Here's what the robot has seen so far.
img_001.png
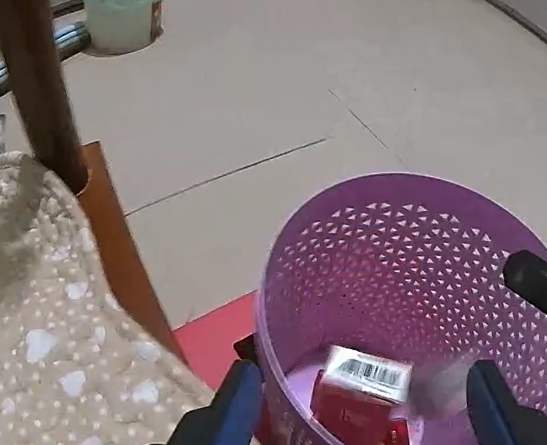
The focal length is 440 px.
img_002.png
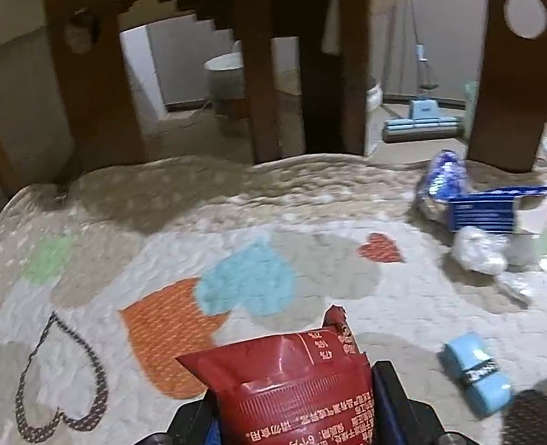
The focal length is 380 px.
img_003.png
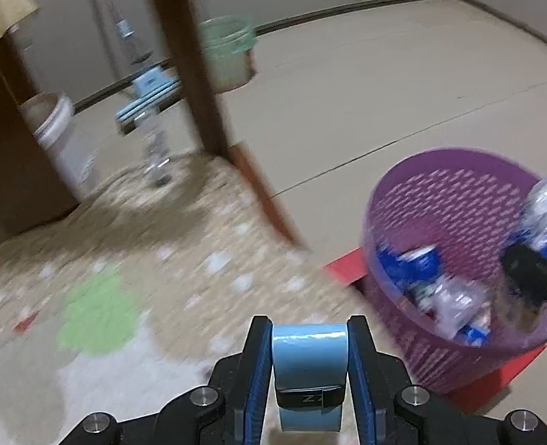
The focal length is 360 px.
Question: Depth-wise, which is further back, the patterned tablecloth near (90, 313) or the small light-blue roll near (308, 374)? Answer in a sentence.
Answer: Comparing the small light-blue roll near (308, 374) and the patterned tablecloth near (90, 313), the more distant object is the patterned tablecloth.

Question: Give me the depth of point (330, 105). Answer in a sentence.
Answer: In this image, the depth of point (330, 105) is roughly 109.1 centimetres.

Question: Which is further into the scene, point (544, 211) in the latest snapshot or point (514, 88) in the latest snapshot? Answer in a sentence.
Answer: Of point (544, 211) in the latest snapshot and point (514, 88) in the latest snapshot, the one farther from the camera is point (514, 88) in the latest snapshot.

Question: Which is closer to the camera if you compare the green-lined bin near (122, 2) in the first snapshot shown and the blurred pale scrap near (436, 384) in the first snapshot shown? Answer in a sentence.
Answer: Of the green-lined bin near (122, 2) in the first snapshot shown and the blurred pale scrap near (436, 384) in the first snapshot shown, the one in front from the camera's view is the blurred pale scrap.

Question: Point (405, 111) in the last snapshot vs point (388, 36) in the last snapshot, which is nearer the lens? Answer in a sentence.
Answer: Of point (405, 111) in the last snapshot and point (388, 36) in the last snapshot, the lower depth value goes to point (405, 111) in the last snapshot.

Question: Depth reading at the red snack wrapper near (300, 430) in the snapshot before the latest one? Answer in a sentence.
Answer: The distance between the camera and the red snack wrapper near (300, 430) in the snapshot before the latest one comes out to 8.2 centimetres.

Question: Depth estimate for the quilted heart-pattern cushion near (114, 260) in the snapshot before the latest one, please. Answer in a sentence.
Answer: The scene depth at the quilted heart-pattern cushion near (114, 260) in the snapshot before the latest one is 37.1 centimetres.

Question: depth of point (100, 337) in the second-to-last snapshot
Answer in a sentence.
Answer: Point (100, 337) in the second-to-last snapshot appears at a camera distance of 29.1 centimetres.

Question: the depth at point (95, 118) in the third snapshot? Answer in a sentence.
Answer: Looking through the camera, point (95, 118) in the third snapshot is about 128.1 centimetres away.

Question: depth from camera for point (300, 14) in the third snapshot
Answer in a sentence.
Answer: Point (300, 14) in the third snapshot sits 149.9 centimetres from the camera.

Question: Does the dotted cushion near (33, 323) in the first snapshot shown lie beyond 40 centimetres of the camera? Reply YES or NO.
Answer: NO

